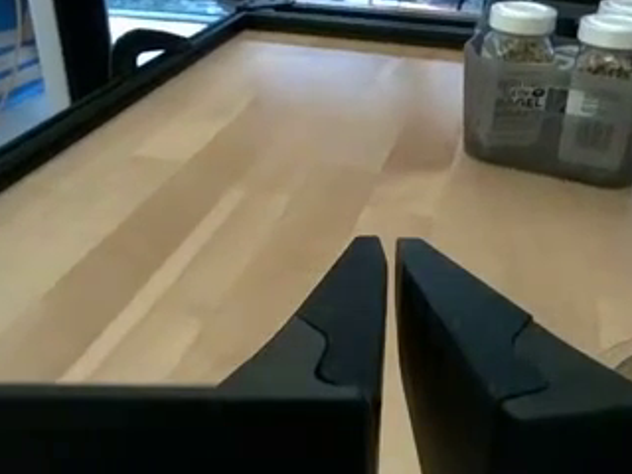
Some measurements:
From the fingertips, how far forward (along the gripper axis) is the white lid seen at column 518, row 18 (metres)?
Roughly 0.342 metres.
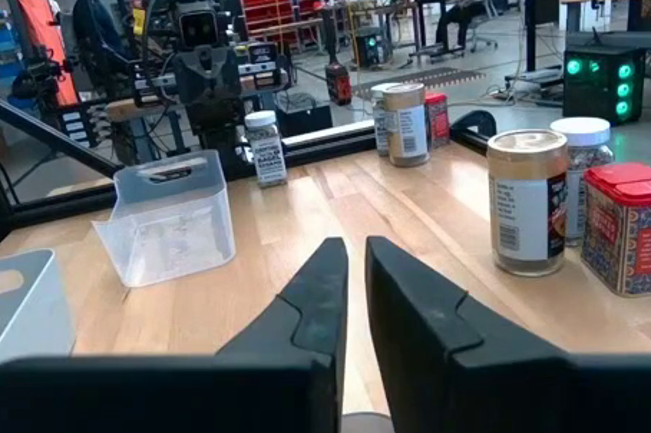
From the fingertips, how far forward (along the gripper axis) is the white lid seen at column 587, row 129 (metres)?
Roughly 0.282 metres.
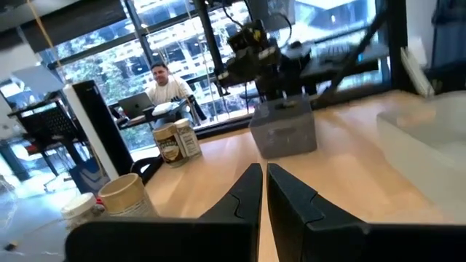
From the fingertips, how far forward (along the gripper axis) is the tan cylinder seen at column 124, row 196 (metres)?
Roughly 0.182 metres.
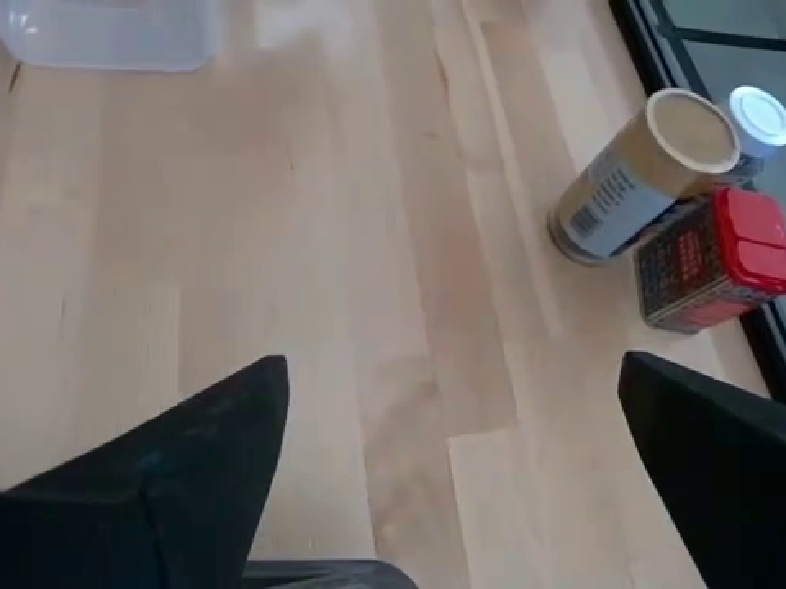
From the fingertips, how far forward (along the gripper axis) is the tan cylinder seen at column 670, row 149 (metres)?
Roughly 0.193 metres.
